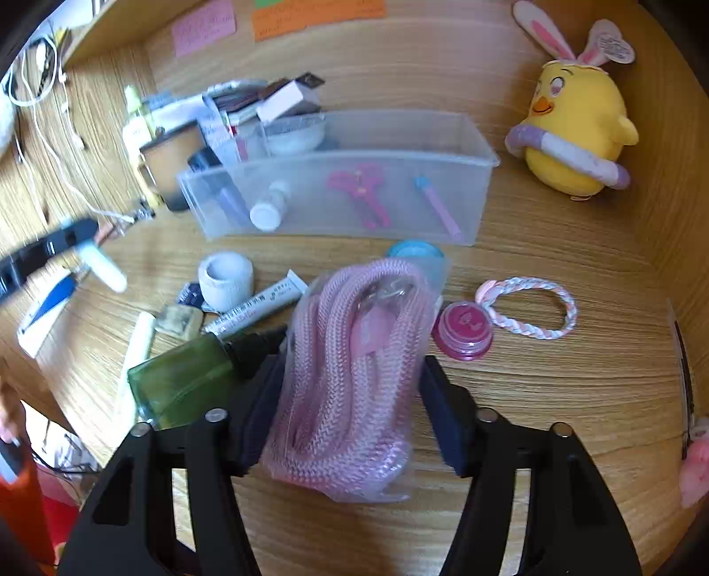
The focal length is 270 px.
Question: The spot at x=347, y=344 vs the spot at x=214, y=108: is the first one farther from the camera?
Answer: no

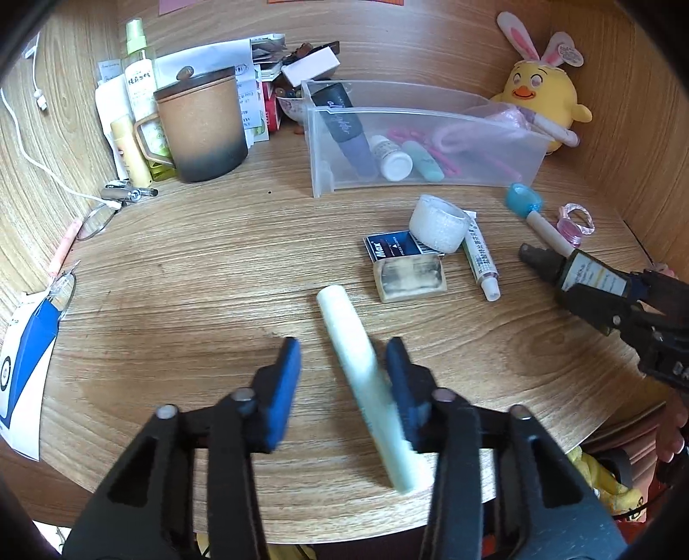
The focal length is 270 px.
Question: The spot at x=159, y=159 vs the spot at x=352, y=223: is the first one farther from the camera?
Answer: yes

